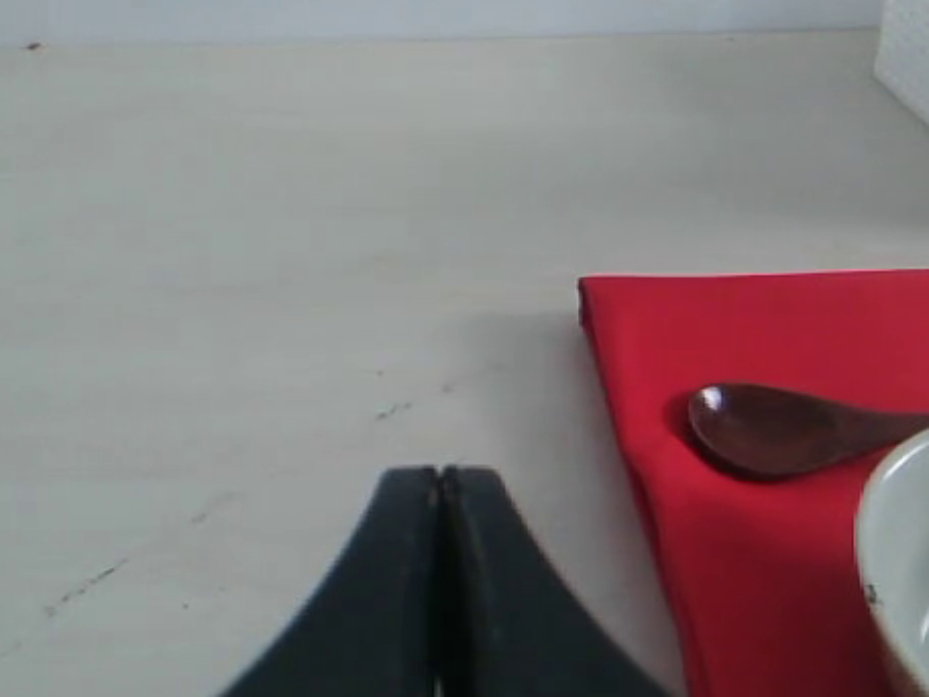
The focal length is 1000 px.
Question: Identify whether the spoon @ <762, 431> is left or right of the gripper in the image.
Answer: Right.

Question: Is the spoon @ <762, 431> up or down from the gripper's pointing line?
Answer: Shift down.

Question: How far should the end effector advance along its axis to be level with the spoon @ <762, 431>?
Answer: That'd be 20.8 centimeters.

